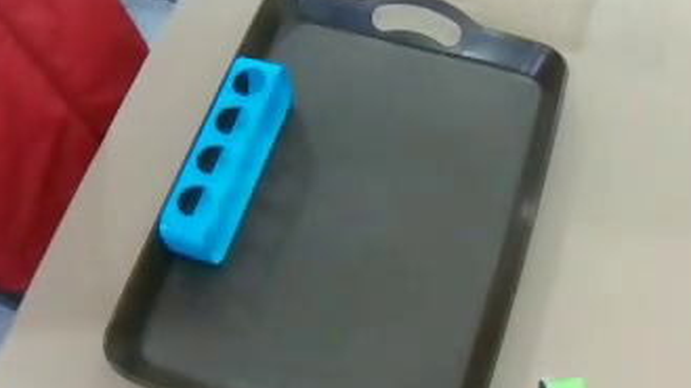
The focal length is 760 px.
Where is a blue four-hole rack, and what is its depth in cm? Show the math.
Location: (223, 160)
Opposite edges: (183, 257), (270, 62)
Span in the image = √((270 − 183)² + (257 − 62)²) = 214 px
Actual span ≈ 17.6 cm
Depth = focal length × actual span ÷ span in the image = 760 × 17.6 ÷ 214 = 62.5 cm
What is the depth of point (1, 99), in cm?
66.9
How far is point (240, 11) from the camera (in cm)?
72.8
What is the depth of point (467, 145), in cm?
63.0
